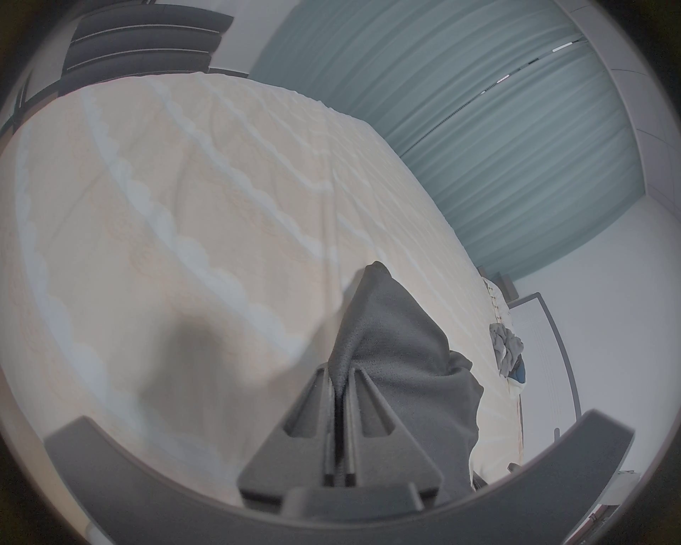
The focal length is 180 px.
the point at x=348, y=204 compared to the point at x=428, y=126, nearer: the point at x=348, y=204
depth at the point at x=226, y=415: 6.3 centimetres
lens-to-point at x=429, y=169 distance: 119.9 centimetres
